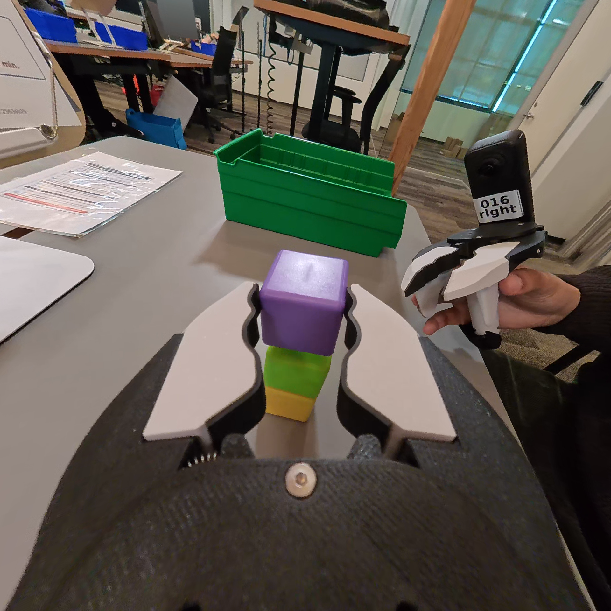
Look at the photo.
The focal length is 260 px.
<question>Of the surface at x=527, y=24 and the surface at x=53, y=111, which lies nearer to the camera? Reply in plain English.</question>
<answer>That's the surface at x=53, y=111.</answer>
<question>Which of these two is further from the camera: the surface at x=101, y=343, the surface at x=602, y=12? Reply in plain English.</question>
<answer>It would be the surface at x=602, y=12.</answer>
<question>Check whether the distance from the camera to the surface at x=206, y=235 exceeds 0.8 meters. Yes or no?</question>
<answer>No</answer>
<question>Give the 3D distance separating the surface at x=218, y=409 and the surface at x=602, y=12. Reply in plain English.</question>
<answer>Best guess: 4.107 meters.</answer>
